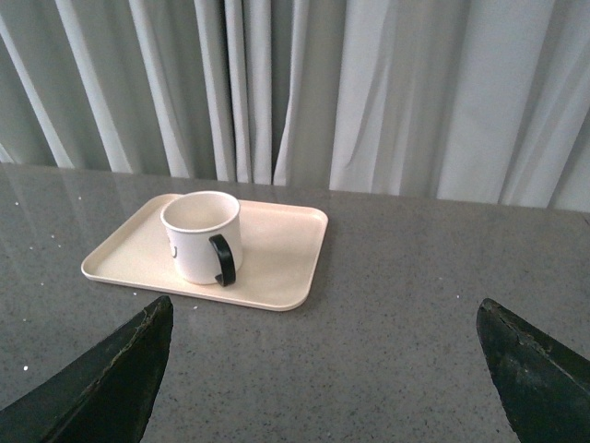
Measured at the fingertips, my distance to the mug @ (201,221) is 41.7 cm.
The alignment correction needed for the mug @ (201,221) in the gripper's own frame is 13.6 cm left and 17.2 cm down.
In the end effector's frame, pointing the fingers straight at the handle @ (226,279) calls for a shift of 8.9 cm left and 19.7 cm down.
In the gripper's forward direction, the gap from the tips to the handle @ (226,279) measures 26.1 cm.
